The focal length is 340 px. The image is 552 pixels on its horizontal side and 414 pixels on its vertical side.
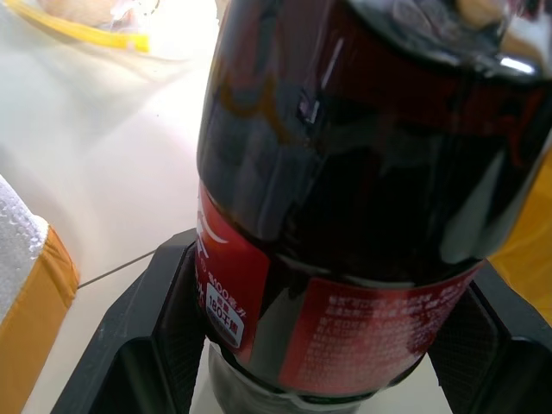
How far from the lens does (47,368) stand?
0.128 metres

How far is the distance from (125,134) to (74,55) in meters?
0.101

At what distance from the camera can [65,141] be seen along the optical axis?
0.191 meters

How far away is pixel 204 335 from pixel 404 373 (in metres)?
0.043

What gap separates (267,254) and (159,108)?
199mm

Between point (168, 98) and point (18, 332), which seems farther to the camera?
point (168, 98)

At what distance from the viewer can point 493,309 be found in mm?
60

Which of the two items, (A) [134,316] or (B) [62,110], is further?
(B) [62,110]

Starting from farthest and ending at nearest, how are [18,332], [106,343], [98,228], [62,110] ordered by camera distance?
[62,110] → [98,228] → [18,332] → [106,343]

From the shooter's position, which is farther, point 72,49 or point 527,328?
point 72,49

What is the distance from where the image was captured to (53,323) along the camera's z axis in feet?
0.441

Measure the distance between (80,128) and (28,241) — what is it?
0.100 m

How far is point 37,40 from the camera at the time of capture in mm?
255

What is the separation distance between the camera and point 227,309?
0.060 metres

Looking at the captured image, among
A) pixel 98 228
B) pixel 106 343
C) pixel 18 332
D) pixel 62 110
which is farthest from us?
pixel 62 110

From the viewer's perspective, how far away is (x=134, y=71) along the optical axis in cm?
24.4

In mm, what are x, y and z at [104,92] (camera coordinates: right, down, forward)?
(-114, -77, 225)

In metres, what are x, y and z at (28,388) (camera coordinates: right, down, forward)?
(-0.089, 0.065, 0.121)

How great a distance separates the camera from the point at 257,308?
5.6cm

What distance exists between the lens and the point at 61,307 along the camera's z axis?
139 mm

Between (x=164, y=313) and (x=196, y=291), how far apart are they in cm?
1.1

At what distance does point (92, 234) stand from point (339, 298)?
0.140 meters

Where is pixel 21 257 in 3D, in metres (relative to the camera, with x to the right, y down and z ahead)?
(-0.090, 0.017, 0.120)
